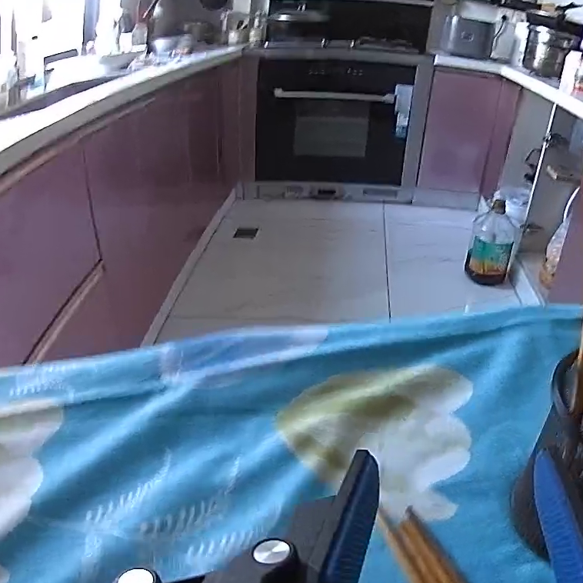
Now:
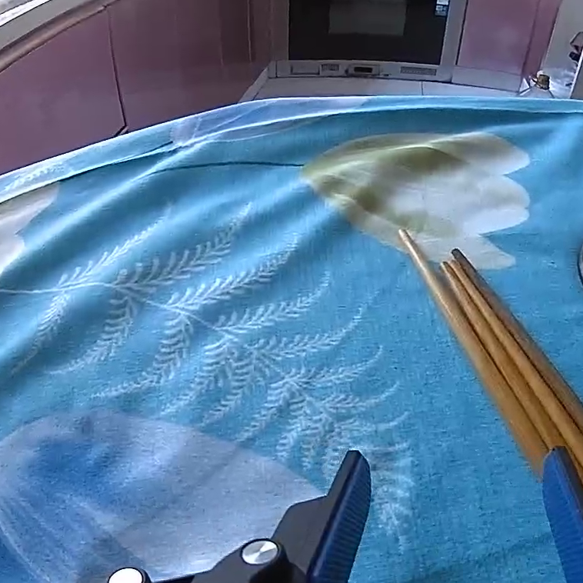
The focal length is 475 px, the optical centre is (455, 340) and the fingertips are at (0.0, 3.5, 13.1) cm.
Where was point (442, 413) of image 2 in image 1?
out of view
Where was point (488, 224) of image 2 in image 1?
[435, 474]
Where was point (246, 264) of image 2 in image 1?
[244, 524]
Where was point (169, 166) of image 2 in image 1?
[161, 411]
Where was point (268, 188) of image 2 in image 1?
[251, 442]
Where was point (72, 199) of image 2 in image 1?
[79, 428]
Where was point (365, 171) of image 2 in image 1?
[331, 426]
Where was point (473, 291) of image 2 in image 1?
[423, 546]
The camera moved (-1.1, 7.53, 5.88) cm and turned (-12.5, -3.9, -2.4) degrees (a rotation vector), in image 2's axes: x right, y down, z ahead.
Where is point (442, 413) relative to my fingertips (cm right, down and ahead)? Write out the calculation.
Same point in image 1: out of view, so can't triangulate
Depth ≈ 15.9 cm
Right of the camera = (x − centre x) × depth / focal length = (442 − 455) × 15.9 / 475 = -0.4 cm
Down from the camera = (y − centre y) × depth / focal length = (413 − 340) × 15.9 / 475 = 2.4 cm
Offset = (right, down, depth) − fingertips = (-0.4, 2.4, 15.9) − (0.0, 3.5, 13.1) = (-0.4, -1.1, 2.8) cm
Would the fingertips close on that exact spot? no
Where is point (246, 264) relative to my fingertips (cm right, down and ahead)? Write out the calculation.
Same point in image 1: (244, 524)
Lens distortion: too large to triangulate
Depth ≈ 18.5 cm
Right of the camera ≈ -8.8 cm
Down from the camera ≈ -3.2 cm
Offset = (right, down, depth) − fingertips = (-8.8, -3.2, 18.5) − (0.0, 3.5, 13.1) = (-8.8, -6.7, 5.4) cm
Would the fingertips close on that exact spot? no
